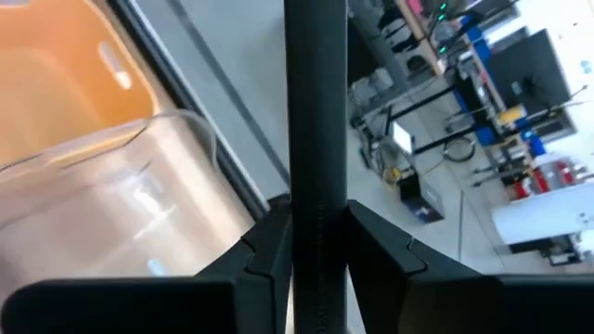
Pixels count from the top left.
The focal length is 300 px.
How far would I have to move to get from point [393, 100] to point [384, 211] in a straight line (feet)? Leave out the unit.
3.6
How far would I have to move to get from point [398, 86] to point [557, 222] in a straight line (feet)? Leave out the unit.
9.5
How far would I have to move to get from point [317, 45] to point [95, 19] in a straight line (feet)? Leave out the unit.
1.0
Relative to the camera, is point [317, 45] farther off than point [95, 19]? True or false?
false
